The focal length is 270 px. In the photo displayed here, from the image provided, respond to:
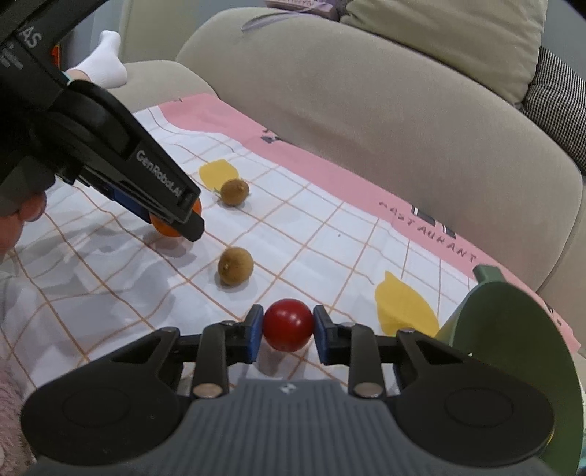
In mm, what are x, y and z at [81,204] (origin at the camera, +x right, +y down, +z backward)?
(-205, -42, -214)

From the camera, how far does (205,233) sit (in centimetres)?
22.8

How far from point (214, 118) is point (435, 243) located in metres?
0.41

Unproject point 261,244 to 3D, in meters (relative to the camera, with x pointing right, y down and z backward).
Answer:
(-0.023, -0.002, -0.235)

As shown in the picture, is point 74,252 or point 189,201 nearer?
point 189,201

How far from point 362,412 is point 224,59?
645 millimetres

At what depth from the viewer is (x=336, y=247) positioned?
259 mm

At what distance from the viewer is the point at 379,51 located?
38.4 cm

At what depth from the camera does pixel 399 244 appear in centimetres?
29.8

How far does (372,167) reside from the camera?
1.401 ft

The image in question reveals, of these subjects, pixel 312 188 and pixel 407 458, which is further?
pixel 312 188

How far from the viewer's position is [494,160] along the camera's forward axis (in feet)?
1.13

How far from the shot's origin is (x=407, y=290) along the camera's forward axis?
0.796ft

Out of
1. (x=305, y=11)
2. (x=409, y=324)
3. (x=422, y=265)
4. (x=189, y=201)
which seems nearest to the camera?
(x=189, y=201)

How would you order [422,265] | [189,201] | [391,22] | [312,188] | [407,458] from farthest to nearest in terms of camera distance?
[391,22]
[312,188]
[422,265]
[189,201]
[407,458]

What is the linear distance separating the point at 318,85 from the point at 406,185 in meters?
0.23

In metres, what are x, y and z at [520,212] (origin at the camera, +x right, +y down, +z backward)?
(0.391, -0.059, -0.339)

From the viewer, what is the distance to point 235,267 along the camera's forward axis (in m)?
0.19

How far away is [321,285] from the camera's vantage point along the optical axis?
0.22 m

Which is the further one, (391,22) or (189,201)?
(391,22)

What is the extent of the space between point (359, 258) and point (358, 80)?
13.38 inches

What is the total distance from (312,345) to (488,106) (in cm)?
47.9

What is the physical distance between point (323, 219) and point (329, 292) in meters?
0.10
